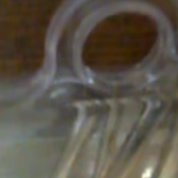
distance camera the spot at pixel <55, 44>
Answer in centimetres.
Approximately 7.2 cm.

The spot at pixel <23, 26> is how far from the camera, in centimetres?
Approximately 7.0 cm.

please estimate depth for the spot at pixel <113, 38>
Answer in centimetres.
Approximately 7.4 cm.

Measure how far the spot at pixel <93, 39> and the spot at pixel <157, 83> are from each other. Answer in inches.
Approximately 0.7 in.

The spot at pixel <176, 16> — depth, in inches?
Approximately 2.8 in.

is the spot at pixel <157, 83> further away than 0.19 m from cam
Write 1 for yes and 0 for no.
0

